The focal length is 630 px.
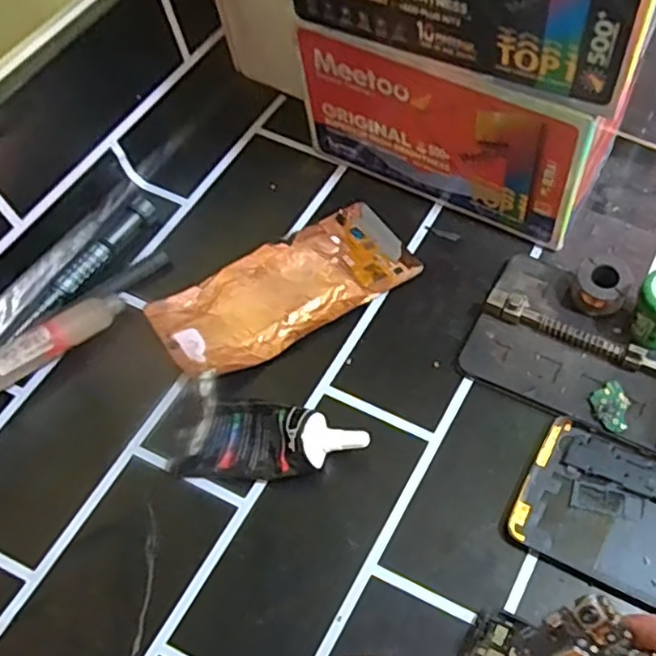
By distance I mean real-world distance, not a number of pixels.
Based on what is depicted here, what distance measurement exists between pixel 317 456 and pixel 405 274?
130mm

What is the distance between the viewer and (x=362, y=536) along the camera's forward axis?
1.007 ft

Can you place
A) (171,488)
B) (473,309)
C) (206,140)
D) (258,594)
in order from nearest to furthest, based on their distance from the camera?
(258,594), (171,488), (473,309), (206,140)

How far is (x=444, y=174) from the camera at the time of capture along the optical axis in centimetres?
39.5

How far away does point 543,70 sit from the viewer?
11.81 inches

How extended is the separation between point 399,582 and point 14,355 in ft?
0.763

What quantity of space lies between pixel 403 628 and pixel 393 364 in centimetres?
14.5

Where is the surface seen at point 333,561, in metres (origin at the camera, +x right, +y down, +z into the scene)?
(0.004, 0.117, 0.303)

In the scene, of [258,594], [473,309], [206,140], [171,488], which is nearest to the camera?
[258,594]

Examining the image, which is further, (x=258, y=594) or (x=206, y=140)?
(x=206, y=140)

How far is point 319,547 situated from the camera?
1.014 ft

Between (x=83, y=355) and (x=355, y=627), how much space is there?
0.216m

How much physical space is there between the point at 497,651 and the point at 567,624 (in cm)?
5.4

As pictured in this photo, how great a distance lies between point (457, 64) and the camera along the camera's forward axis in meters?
0.324

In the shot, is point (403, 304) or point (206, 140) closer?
point (403, 304)

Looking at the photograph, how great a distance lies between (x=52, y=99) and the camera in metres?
0.393

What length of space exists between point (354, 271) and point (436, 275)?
49mm

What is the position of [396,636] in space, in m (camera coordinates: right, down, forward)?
(0.033, 0.147, 0.280)

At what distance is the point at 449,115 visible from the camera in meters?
0.360

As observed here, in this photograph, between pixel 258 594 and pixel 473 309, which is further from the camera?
pixel 473 309

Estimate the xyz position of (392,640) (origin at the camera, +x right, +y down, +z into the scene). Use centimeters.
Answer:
(3.1, 14.8, 28.0)

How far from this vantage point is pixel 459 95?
34.6 cm

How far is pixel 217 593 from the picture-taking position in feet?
1.001
